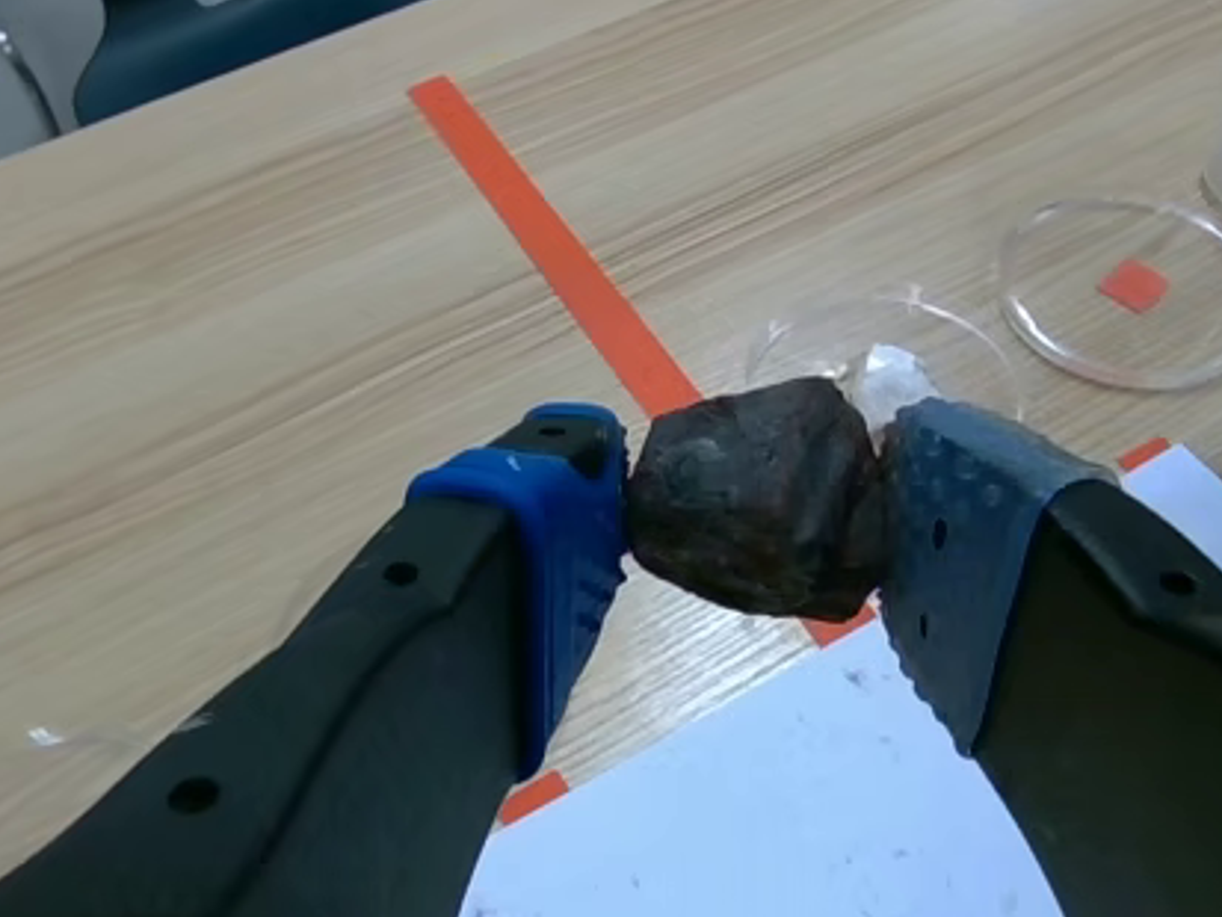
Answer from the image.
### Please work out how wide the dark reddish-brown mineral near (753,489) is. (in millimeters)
That'd be about 28 millimeters.

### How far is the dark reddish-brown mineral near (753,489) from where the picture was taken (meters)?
0.122 meters.

